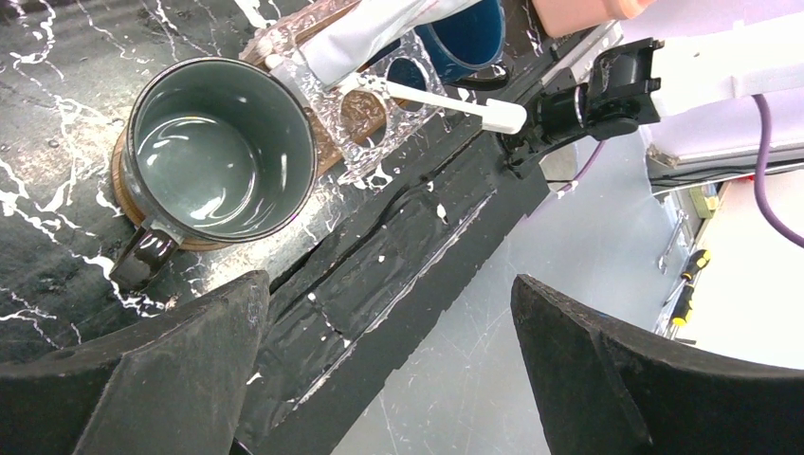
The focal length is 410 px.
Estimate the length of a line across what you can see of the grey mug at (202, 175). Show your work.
Actual size ≈ 8.7 cm
Endpoints: (122, 168), (312, 186)
Apparent size = √((312 - 122)² + (186 - 168)²) = 191 px
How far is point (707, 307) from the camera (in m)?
2.509
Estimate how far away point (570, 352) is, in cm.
10.0
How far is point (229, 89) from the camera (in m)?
0.219
